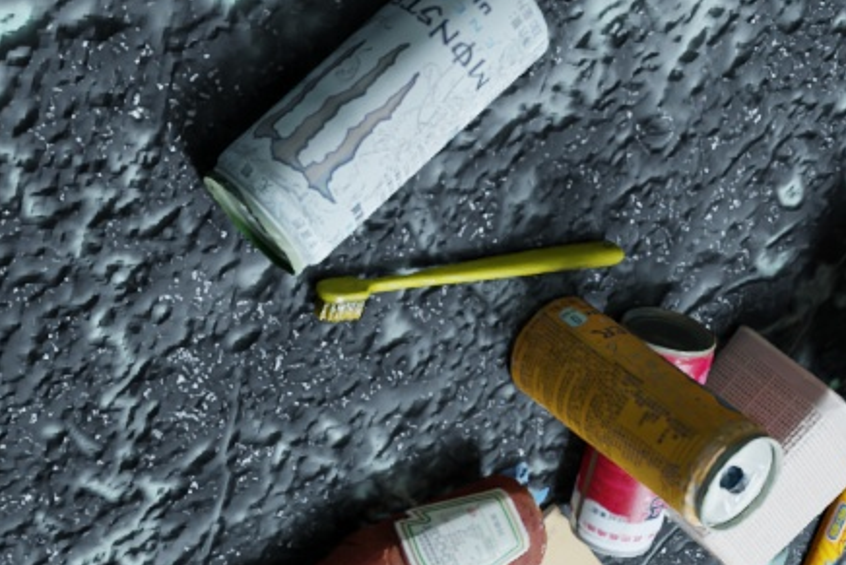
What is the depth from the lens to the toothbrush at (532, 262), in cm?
85.7
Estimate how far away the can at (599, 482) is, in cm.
98.6
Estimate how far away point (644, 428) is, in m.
0.863
